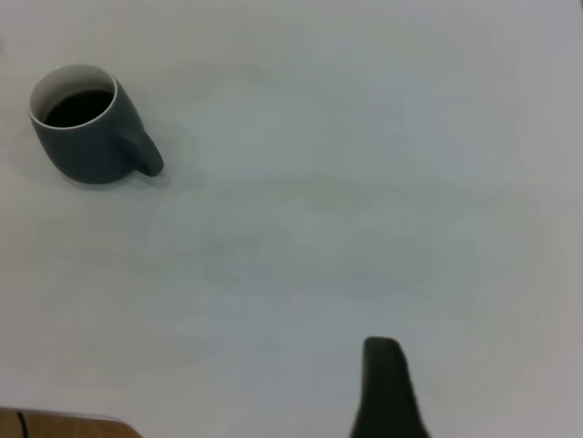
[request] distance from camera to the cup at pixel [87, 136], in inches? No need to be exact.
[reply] Roughly 20 inches.
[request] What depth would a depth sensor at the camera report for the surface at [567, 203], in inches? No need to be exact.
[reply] Roughly 22 inches.
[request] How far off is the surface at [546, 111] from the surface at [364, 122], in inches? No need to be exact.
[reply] Roughly 8 inches.
